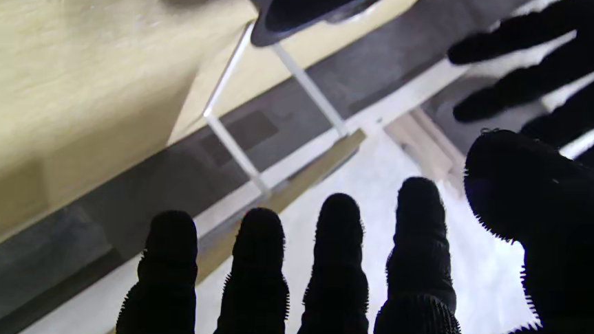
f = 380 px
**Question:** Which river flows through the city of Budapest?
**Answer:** The Danube

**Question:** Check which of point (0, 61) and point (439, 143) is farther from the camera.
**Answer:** point (439, 143)

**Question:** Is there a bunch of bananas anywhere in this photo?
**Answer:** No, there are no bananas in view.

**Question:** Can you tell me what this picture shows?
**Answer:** It shows a tilted, slightly blurry view past black, ridged gripper fingers toward a pale wood-toned surface, a thin light-coloured frame and a bright white area.

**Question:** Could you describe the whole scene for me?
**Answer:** Black fingers with ridged edges reach in from the bottom and right of the frame. Beyond them, a pale yellowish-tan surface fills the upper left, with part of a dark object at the top and thin whitish bars below it. A grey area and a bright white surface take up much of the rest, and the view is tilted and a bit blurry.

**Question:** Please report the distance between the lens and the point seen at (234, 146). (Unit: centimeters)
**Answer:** 54.2

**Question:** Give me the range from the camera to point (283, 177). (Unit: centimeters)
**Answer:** 55.0

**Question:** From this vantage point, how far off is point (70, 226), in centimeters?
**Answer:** 46.0

